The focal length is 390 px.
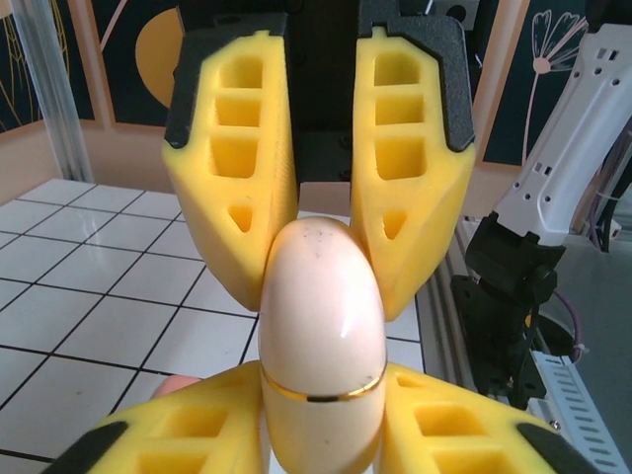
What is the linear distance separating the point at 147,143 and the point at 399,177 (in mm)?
788

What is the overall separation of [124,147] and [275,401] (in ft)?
2.757

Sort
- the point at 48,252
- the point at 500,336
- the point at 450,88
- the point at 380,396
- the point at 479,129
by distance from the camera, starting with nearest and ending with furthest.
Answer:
the point at 380,396 → the point at 450,88 → the point at 500,336 → the point at 48,252 → the point at 479,129

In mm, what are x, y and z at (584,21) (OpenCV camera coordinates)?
(405, -327, 580)

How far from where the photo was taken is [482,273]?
0.428 metres

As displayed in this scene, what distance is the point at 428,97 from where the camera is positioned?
88mm

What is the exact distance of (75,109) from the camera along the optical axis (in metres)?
0.755

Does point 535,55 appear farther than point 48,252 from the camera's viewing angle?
Yes

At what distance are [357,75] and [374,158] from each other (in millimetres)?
23

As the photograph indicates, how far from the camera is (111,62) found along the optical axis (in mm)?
704

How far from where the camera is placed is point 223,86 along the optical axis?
0.095m

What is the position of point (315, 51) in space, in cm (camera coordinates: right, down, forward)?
(0.0, -5.8, 12.0)

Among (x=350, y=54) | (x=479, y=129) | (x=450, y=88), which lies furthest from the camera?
(x=479, y=129)

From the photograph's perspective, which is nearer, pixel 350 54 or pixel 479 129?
pixel 350 54

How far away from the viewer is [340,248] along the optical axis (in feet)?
0.237

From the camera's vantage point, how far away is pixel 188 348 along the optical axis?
433 millimetres

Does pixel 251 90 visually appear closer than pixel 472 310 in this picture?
Yes

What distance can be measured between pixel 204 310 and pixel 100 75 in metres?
0.526

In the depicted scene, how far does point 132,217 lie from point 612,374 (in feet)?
2.353

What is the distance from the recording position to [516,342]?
1.481 ft

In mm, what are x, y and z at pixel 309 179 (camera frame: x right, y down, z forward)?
(-2, -24, 154)

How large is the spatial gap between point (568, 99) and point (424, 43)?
0.338m

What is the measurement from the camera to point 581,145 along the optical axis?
34.7cm
